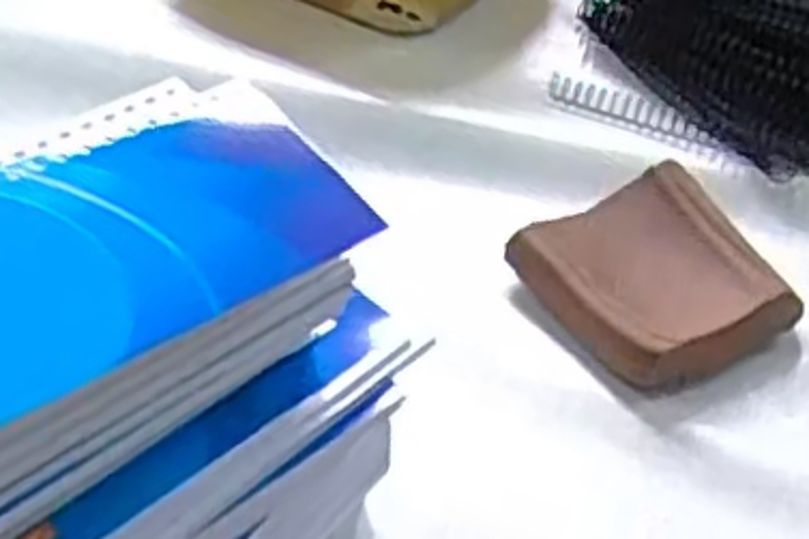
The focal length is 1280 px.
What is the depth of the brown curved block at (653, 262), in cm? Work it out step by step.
Endpoints: (505, 245), (801, 315)
Physical size: about 11.8 cm
Size in pixels = sqrt((801 - 505)^2 + (315 - 245)^2) = 304 px
Distance = focal length * physical size / size in pixels = 1280 * 11.8 / 304 = 49.7 cm
